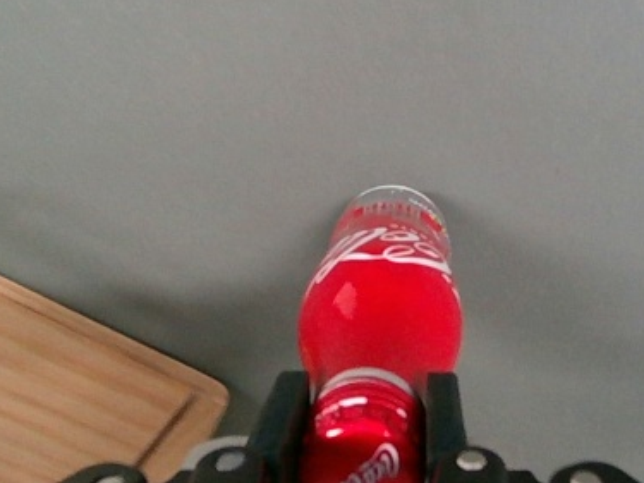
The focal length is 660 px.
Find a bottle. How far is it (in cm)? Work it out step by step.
Position in the image: (382, 320)
Endpoints: (303, 360), (454, 360)
Size in pixels = 454 - 303 = 151 px
Actual size ≈ 4.3 cm
Distance from the camera = focal length × actual size / size in pixels = 660 × 4.3 / 151 = 18.8 cm
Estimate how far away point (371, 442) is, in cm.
13.4
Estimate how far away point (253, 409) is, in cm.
35.5
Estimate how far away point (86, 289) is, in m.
0.347
